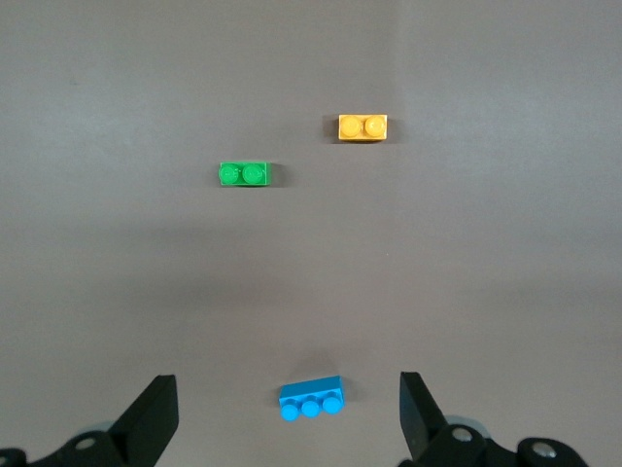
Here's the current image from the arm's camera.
1. point [494, 119] or point [275, 373] nearer to camera
point [494, 119]
2. how about point [494, 310], is it farther than 93 centimetres from the camera
no
3. Estimate how far from the lens the green brick @ [244, 174] is.
49.1 centimetres
4. what is distance of point [370, 255] to the camera
55.5 centimetres
